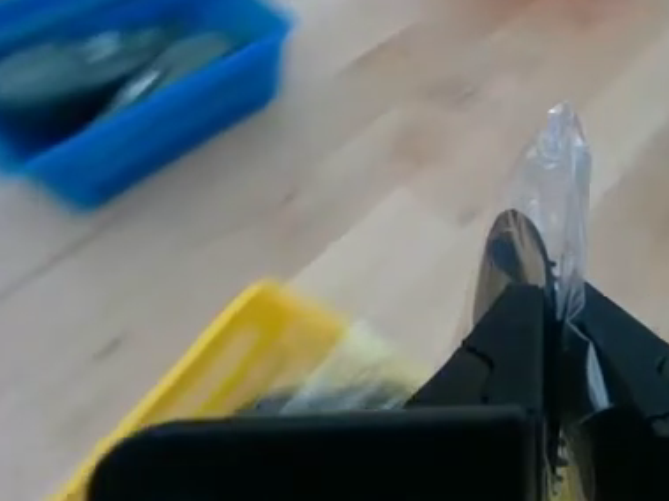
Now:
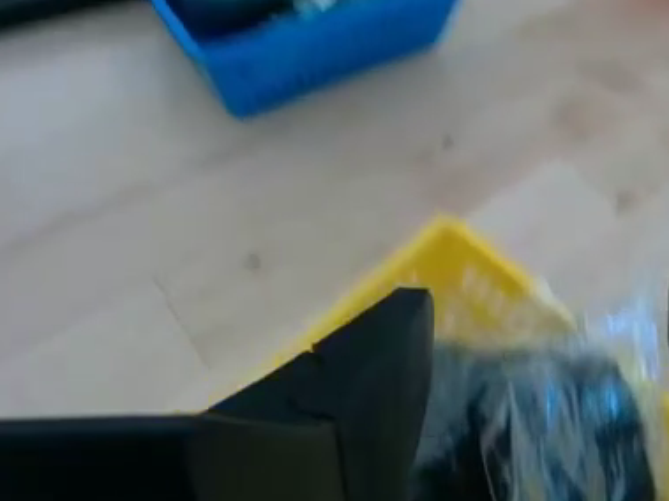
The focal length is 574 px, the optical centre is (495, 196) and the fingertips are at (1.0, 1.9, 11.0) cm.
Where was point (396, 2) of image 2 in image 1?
[211, 77]
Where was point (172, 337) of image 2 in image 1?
[30, 440]
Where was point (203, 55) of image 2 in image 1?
[26, 166]
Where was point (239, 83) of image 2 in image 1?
[71, 184]
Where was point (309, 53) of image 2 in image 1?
[138, 141]
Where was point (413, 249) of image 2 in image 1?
[218, 327]
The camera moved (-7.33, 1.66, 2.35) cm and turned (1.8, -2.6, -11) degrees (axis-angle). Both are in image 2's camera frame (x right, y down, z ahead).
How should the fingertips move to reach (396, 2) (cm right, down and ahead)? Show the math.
Same point in image 1: (211, 77)
Lens distortion: small
Corrected for the turn = (211, 77) rotated by (-1.8, 2.6, 11) degrees = (270, 50)
Shift in x = 270 − 396 = -126 px
Pixels from centre = 270 − 495 = -225 px
Depth = (focal length × move right − pixels from centre × move ahead) / shift = (574 × (-7.33) − (-225) × 2.35) / (-126) = (-4207.42 − (-528.75)) / (-126) = -3678.67 / (-126) = 29.2 cm
Right of the camera = (x − centre x) × depth / focal length = (396 − 495) × 29.2 / 574 = -5.0 cm
Down from the camera = (y − centre y) × depth / focal length = (2 − 196) × 29.2 / 574 = -9.9 cm
From the fingertips = (right, down, depth) − fingertips = (-5.0, -9.9, 29.2) − (1.0, 1.9, 11.0) = (-6.0, -11.8, 18.2) cm
If I closed now, would that point be between the fingertips? no
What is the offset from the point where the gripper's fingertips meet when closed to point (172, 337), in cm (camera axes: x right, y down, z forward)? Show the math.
Same point in image 1: (30, 440)
Lens distortion: small
Corrected for the turn = (30, 440) rotated by (-1.8, 2.6, 11) degrees = (29, 363)
Shift in x = 29 − 172 = -143 px
Pixels from centre = 29 − 495 = -466 px
Depth = (focal length × move right − pixels from centre × move ahead) / shift = (574 × (-7.33) − (-466) × 2.35) / (-143) = (-4207.42 − (-1095.1)) / (-143) = -3112.32 / (-143) = 21.8 cm
Right of the camera ≈ -12.5 cm
Down from the camera ≈ 5.4 cm
From the fingertips = (right, down, depth) − fingertips = (-12.5, 5.4, 21.8) − (1.0, 1.9, 11.0) = (-13.5, 3.5, 10.8) cm
If I closed now, would that point be between the fingertips? no
